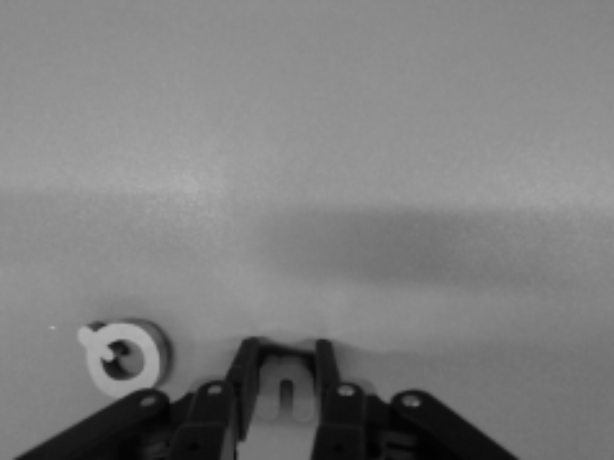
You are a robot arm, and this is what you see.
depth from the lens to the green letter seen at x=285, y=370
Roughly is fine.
The camera is 15 cm from the green letter seen at x=285, y=370.
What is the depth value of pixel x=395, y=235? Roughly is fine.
It's roughly 15 cm from the lens.
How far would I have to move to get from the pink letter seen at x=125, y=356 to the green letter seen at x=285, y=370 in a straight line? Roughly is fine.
Around 7 cm.
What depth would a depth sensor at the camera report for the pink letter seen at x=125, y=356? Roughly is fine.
I'd estimate 16 cm.
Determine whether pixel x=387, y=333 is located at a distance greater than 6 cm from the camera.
yes
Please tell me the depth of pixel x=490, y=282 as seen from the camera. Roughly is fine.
I'd estimate 15 cm.
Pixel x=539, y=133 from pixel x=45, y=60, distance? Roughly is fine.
It's about 21 cm.
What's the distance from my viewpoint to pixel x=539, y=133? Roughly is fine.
Maybe 15 cm.
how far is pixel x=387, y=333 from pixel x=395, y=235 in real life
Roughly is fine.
The distance is about 4 cm.
